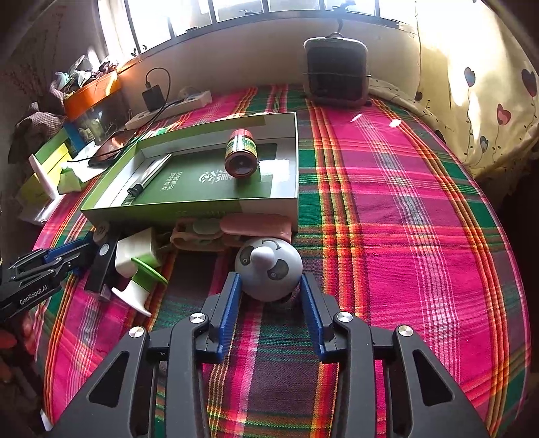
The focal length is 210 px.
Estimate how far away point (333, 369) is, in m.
0.092
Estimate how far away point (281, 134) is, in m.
0.241
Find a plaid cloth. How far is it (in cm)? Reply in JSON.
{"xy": [401, 236], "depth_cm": 13.9}
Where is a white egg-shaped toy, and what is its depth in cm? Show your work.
Pixel: (268, 263)
Endpoints: (235, 269), (302, 269)
Span in the image = 302 - 235 = 67 px
Real span ~ 4.0 cm
Depth = focal length * real span / span in the image = 210 * 4.0 / 67 = 12.5 cm
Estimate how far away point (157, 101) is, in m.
0.422
